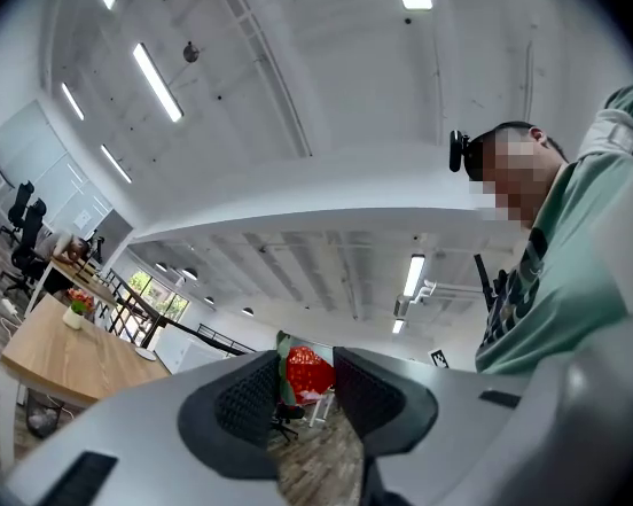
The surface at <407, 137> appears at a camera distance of 1695 millimeters.
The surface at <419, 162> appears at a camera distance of 1371 millimeters.
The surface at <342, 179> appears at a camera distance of 1519 millimeters.
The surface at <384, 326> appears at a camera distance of 5935 millimeters.
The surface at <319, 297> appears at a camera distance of 5887 millimeters.
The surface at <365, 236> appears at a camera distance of 3111 millimeters.
